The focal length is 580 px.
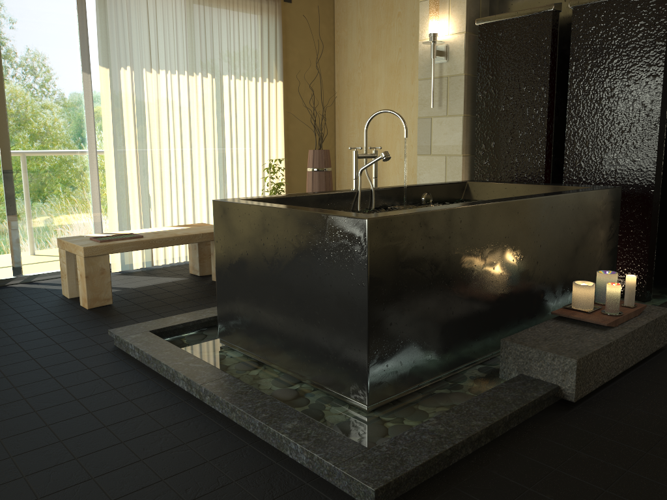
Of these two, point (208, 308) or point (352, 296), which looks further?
point (208, 308)

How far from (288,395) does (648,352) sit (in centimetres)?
167

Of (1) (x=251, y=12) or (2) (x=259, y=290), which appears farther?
(1) (x=251, y=12)

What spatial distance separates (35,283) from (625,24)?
4455mm

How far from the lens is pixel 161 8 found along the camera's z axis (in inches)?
184

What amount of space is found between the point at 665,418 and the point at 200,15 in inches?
175

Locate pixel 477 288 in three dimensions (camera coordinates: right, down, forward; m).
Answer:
(0.63, 0.21, 2.53)

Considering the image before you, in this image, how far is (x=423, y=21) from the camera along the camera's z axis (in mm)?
4683

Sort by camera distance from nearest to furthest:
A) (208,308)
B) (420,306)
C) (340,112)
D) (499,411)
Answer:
(499,411) < (420,306) < (208,308) < (340,112)

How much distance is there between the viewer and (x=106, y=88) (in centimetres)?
444

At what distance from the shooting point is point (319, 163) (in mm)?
5001

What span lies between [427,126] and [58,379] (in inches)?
133

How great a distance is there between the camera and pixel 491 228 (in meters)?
2.55

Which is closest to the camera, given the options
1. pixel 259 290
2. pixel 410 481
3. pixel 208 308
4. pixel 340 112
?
pixel 410 481

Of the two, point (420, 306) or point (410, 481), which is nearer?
point (410, 481)

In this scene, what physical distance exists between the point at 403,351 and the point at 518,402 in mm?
451

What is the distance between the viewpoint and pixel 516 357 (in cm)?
236

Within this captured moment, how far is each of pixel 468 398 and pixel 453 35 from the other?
3157 mm

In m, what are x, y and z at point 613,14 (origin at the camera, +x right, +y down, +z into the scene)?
(1.75, -1.42, 3.61)

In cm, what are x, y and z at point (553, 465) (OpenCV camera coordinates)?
(69, 71, 182)

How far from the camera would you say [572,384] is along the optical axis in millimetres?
2191

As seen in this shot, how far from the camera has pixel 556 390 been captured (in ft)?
7.28

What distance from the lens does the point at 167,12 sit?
15.4 feet
